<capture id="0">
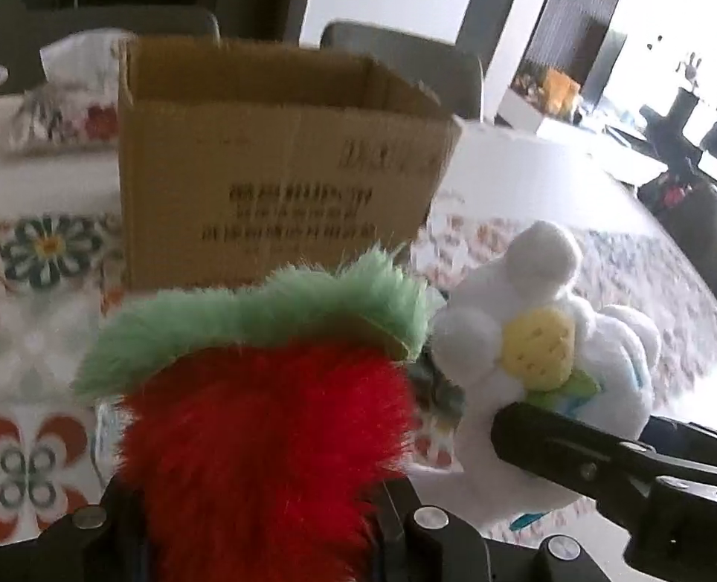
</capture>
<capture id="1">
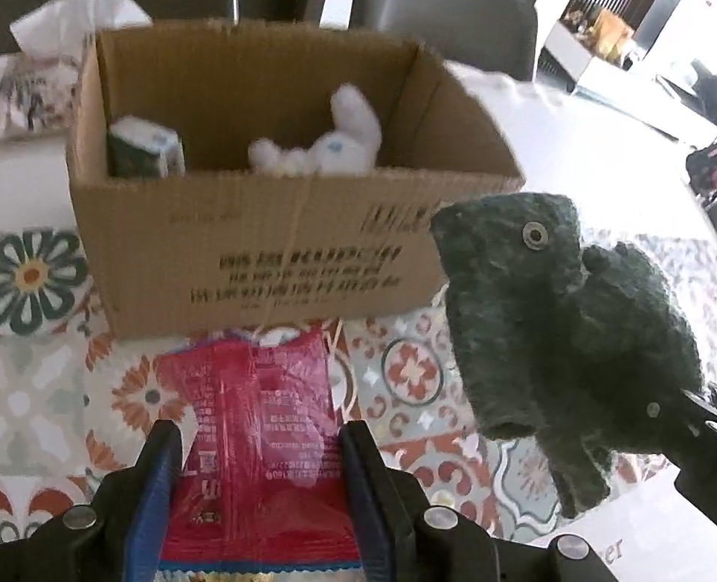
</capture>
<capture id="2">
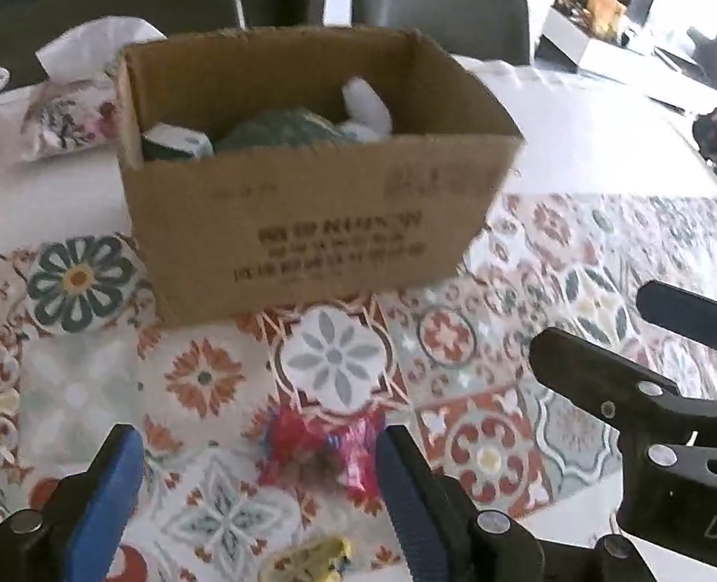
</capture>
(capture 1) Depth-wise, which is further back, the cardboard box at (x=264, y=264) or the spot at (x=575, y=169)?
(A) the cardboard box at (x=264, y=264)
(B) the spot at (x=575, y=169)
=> (B)
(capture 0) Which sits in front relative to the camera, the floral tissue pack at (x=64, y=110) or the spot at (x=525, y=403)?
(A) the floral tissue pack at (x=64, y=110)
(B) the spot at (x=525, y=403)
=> (B)
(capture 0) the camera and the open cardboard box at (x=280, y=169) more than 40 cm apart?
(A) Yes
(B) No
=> (B)
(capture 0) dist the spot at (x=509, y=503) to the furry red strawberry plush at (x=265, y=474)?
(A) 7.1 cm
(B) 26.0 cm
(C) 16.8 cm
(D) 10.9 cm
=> (D)
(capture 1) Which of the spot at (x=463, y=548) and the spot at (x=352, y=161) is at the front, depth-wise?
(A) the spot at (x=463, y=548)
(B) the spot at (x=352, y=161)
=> (A)
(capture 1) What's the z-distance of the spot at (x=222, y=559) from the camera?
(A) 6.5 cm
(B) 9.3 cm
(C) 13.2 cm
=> (B)
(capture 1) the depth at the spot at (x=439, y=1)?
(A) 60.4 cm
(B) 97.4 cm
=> (A)
